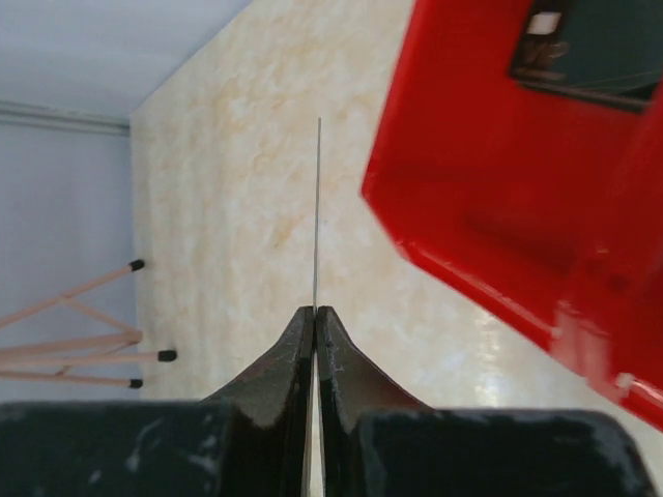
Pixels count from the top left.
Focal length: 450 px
**Can you estimate how far the spot at pixel (334, 369) is from the spot at pixel (568, 301)?
(1) 6.7 inches
(2) 4.0 inches**
(2)

**Report the depth value at the spot at pixel (334, 369).
(1) 3.6 inches
(2) 0.9 inches
(3) 1.8 inches**
(1)

**How far from the camera would you say the spot at pixel (265, 34) is?
(1) 34.2 inches
(2) 18.0 inches**
(2)

